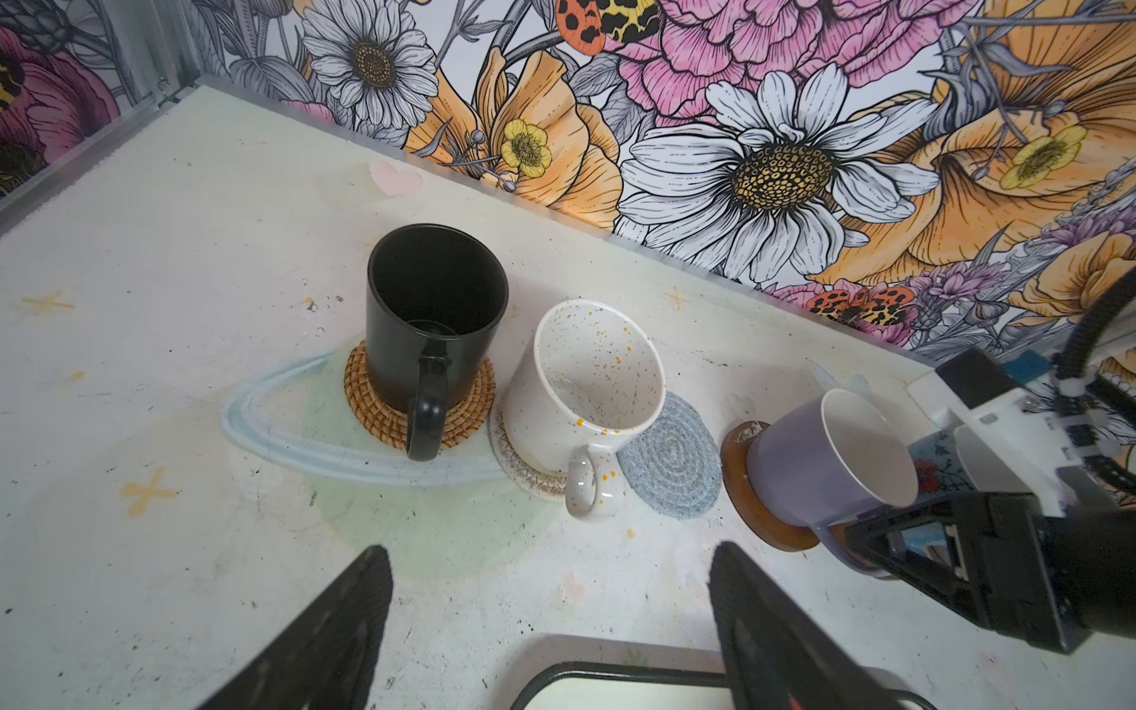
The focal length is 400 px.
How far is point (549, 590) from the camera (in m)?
0.261
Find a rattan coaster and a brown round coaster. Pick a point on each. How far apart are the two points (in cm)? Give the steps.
Rattan coaster: at (546, 486), depth ≈ 29.1 cm
Brown round coaster: at (376, 415), depth ≈ 27.3 cm
Difference in the image plane ≈ 12.6 cm
Depth difference = 29.1 − 27.3 = 1.8 cm
Total distance = √(difference in the image plane² + depth difference²) = √(12.6² + 1.8²) = 12.7 cm
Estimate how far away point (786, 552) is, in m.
0.343
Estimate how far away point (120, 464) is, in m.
0.218
